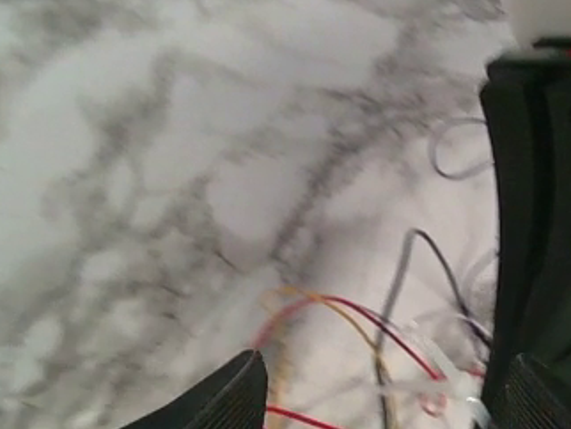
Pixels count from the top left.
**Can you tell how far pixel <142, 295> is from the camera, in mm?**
314mm

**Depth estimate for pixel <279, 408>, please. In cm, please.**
30.8cm

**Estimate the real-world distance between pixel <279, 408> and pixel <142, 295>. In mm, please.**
78mm

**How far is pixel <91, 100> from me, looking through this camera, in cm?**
36.0cm

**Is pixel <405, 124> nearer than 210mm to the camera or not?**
No

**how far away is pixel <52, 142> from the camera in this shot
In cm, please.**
33.8cm

